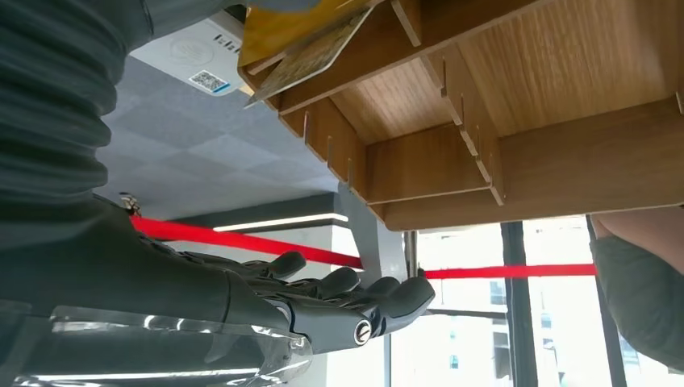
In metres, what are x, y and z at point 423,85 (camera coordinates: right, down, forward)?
(0.056, -0.075, 0.233)

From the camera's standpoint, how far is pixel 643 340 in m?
0.67

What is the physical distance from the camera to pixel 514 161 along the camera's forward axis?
23.8 centimetres

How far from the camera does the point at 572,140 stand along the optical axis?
0.22m

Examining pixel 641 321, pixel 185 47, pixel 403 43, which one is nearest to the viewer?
pixel 403 43

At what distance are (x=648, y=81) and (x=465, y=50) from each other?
10.0cm

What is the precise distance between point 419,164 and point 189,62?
18.7 centimetres

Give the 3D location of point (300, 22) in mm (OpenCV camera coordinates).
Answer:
(-21, -90, 177)

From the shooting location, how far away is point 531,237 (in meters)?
3.43

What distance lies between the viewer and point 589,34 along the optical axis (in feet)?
0.58

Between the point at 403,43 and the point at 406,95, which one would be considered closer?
the point at 403,43

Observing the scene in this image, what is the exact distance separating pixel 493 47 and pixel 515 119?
6.0cm

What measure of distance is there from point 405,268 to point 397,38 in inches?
54.61

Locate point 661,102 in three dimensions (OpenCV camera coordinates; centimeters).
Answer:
(18.1, -5.4, 19.4)

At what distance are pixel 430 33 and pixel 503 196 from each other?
0.13 meters

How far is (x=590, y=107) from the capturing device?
0.21 m

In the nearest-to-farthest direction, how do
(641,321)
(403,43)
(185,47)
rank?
1. (403,43)
2. (185,47)
3. (641,321)

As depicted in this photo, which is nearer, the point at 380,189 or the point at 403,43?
the point at 403,43

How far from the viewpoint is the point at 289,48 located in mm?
179

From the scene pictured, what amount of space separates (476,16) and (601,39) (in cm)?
8.3

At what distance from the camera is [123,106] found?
2.10 meters

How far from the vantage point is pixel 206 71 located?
10.50 inches

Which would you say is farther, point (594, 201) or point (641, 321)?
point (641, 321)
